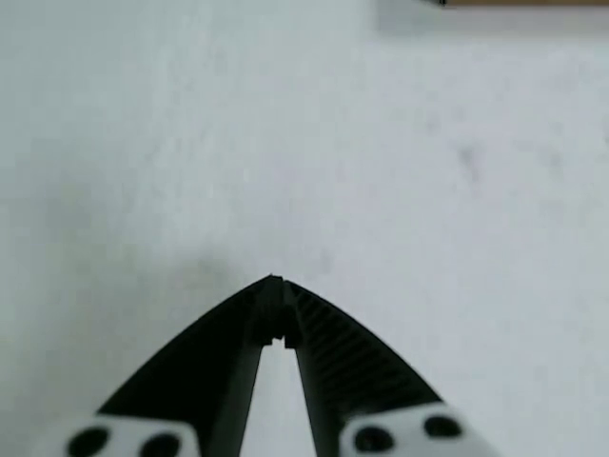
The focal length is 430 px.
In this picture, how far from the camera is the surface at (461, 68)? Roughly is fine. 20 cm
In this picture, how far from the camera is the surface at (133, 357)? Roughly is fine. 17 cm
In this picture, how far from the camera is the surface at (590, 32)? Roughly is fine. 21 cm
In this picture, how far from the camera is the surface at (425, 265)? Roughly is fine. 17 cm
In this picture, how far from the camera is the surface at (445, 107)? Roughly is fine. 19 cm
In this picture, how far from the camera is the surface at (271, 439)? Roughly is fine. 16 cm
